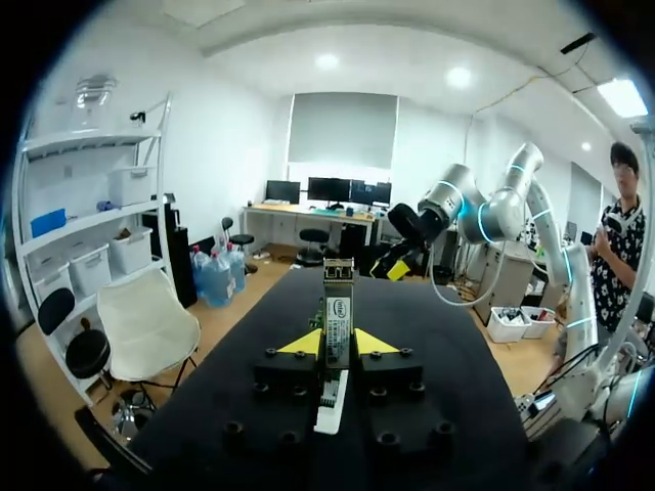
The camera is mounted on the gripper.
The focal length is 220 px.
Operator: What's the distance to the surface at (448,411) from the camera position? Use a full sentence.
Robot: The z-distance from the camera to the surface at (448,411) is 0.28 m.
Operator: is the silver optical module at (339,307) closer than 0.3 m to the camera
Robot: yes
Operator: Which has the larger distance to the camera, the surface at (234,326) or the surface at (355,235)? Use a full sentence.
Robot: Seen from the camera, of the surface at (234,326) and the surface at (355,235) the further one is the surface at (355,235).
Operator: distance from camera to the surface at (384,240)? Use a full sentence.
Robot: Seen from the camera, the surface at (384,240) lies at a depth of 2.99 m.
